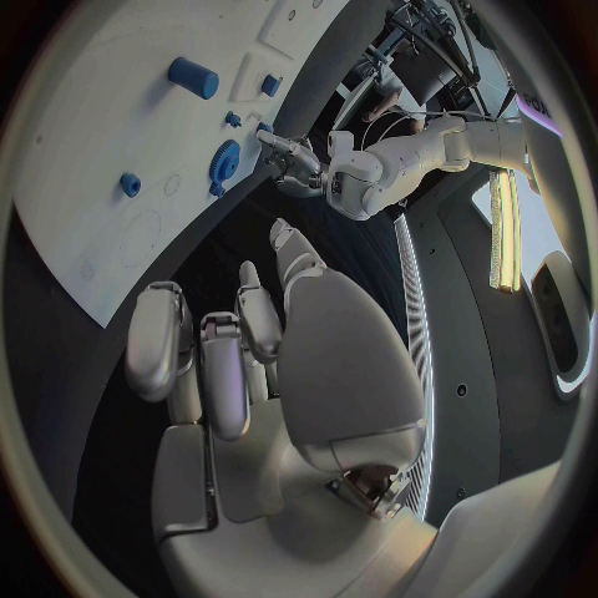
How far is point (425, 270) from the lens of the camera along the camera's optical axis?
1603mm

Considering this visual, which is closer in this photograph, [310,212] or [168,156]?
[168,156]

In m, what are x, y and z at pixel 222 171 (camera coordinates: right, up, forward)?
(-0.107, 0.152, 0.208)

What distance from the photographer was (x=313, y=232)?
0.98m

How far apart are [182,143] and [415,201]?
11.533 feet

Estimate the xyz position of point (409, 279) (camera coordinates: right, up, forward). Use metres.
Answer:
(1.367, 0.185, 1.721)

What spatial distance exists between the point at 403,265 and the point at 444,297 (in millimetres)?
733

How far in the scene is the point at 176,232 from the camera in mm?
208

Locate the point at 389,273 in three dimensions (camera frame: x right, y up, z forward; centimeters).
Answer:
(95.4, 20.7, 152.5)

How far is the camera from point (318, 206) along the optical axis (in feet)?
3.81

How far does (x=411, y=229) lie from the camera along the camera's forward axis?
2.14m

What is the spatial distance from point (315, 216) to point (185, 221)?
0.99 m

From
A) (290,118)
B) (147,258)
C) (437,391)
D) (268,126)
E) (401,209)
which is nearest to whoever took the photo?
(147,258)

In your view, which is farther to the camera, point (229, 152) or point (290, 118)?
point (290, 118)

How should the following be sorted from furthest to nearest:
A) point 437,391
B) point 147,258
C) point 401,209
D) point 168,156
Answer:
point 401,209, point 437,391, point 147,258, point 168,156

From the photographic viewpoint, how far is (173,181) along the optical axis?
0.467ft

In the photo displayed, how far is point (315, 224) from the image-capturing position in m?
1.03

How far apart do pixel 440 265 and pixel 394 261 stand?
1.855ft

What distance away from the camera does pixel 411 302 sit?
152.6 cm

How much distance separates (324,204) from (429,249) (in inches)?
61.30

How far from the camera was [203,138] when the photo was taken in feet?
0.47

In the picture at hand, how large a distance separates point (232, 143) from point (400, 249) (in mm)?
2550

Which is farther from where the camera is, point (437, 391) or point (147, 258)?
point (437, 391)
